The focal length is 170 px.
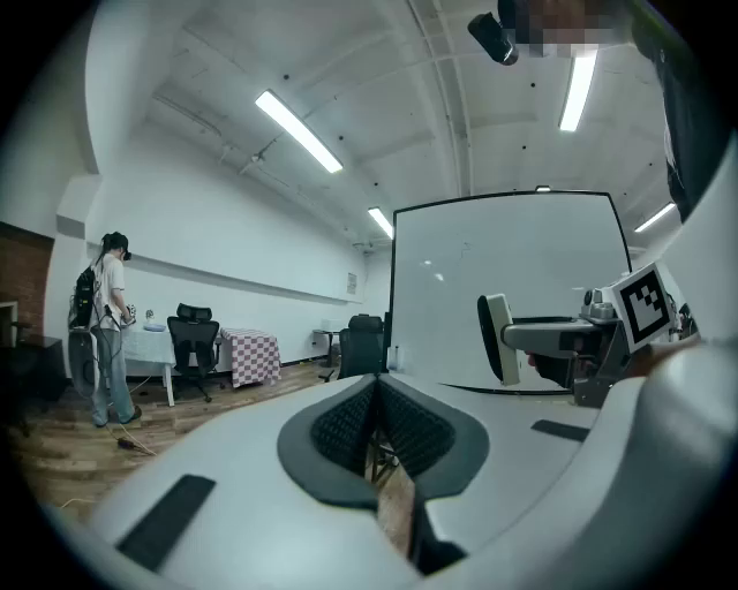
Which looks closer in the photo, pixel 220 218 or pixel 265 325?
pixel 220 218

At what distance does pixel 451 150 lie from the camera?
6.324ft

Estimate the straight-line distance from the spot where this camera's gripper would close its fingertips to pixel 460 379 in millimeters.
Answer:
747

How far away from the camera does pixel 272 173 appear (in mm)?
2115

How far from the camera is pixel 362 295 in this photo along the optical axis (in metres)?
4.982

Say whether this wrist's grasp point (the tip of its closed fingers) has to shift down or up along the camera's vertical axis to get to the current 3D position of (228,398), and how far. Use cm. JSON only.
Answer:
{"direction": "down", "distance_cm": 121.7}

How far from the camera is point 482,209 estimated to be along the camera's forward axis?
712 mm

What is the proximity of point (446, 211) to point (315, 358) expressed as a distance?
3.762m

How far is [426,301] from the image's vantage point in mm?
796

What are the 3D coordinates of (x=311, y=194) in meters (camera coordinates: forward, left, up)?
(2.930, 1.116, 1.831)

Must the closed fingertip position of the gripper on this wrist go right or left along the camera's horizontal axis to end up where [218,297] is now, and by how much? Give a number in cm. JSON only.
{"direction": "left", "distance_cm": 215.9}

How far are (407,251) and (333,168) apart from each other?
67.74 inches

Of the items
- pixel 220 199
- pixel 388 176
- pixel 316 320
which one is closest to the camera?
pixel 220 199

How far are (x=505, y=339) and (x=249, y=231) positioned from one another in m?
3.073

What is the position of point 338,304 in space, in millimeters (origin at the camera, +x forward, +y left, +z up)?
(4219, 809, -331)

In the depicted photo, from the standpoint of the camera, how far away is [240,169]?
190.5 cm

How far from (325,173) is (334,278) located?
7.411 feet

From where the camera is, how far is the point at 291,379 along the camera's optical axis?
245.4 centimetres

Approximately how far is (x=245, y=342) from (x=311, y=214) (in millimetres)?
2694

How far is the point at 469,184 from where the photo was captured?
8.360 feet

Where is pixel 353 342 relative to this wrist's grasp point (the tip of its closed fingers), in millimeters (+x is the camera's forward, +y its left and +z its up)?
(1552, 184, -453)

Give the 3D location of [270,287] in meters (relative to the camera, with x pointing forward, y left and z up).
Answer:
(2.712, 1.712, 0.065)

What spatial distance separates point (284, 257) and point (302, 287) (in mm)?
686

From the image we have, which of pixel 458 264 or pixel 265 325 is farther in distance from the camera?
pixel 265 325

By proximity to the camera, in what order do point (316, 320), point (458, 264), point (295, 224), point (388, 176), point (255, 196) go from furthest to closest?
point (316, 320), point (295, 224), point (388, 176), point (255, 196), point (458, 264)

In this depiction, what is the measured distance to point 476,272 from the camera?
2.289ft
